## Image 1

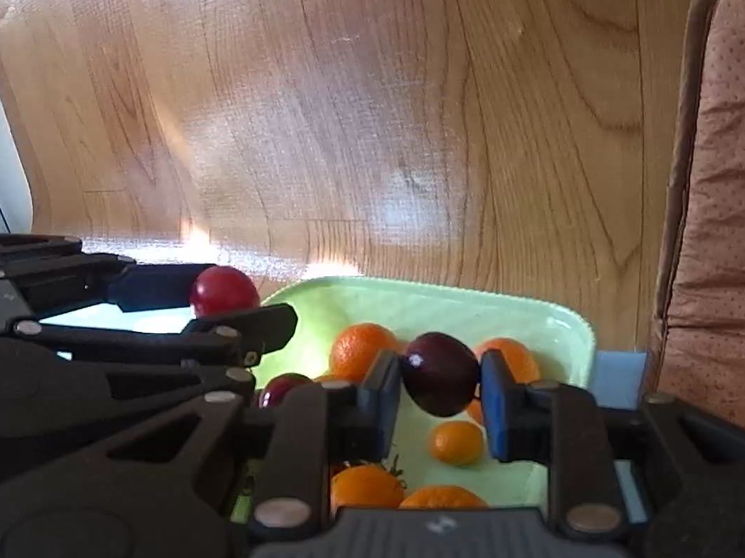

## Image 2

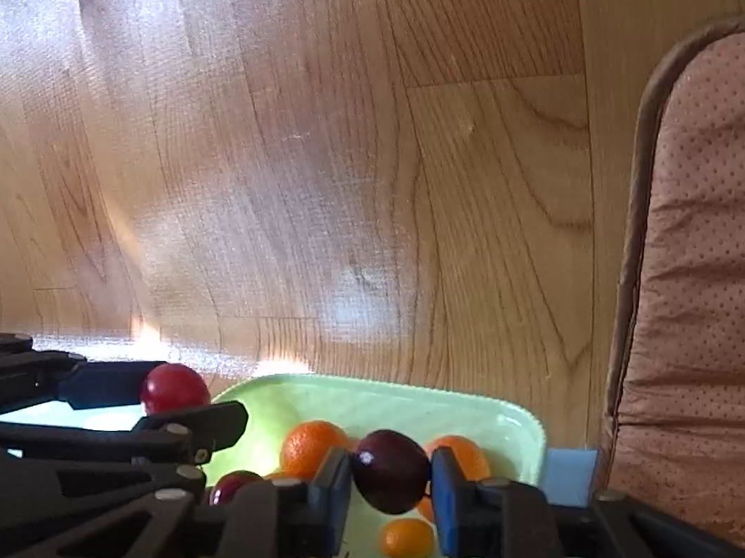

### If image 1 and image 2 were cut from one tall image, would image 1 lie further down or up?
Down

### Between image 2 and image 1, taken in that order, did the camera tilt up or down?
Down

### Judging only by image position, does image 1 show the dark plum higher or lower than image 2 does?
Higher

